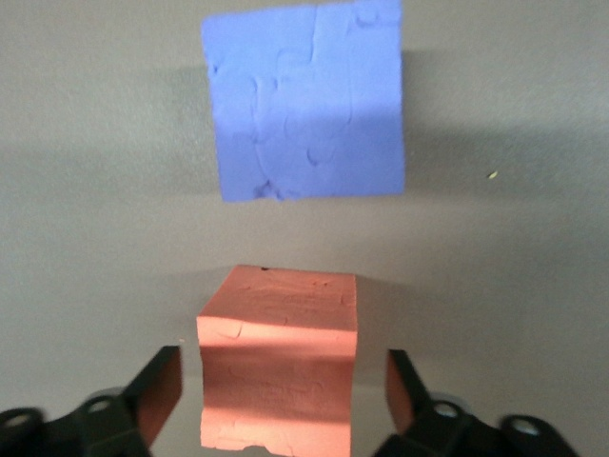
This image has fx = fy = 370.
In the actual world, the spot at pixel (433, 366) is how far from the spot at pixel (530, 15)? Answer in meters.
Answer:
0.17m
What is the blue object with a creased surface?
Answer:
A block
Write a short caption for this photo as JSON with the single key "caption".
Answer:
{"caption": "A blue block and an orange-red block on a grey surface, with gripper fingers at the bottom"}
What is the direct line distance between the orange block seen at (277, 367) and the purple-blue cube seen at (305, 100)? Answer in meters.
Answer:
0.09m
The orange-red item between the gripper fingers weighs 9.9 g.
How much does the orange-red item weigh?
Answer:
The orange-red item weighs 9.9 g.
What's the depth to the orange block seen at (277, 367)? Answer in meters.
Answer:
0.14m
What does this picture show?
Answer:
Two black gripper fingers with reddish pads are on either side of an orange-red block, with a blue block further up on a plain grey surface.
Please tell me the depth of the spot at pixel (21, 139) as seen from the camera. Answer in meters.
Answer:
0.19m
